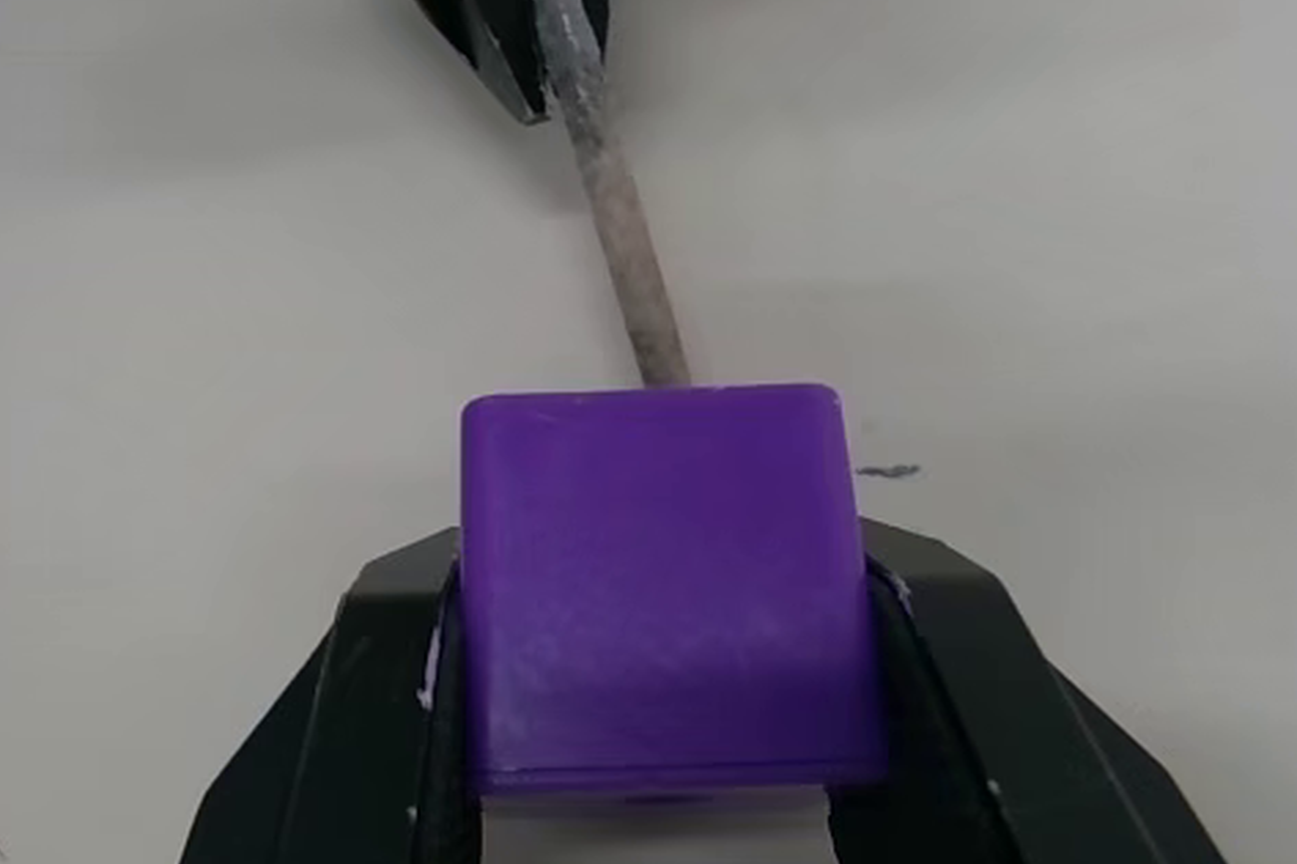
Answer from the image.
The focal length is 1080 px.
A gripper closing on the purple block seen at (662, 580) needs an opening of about 2.8 cm.
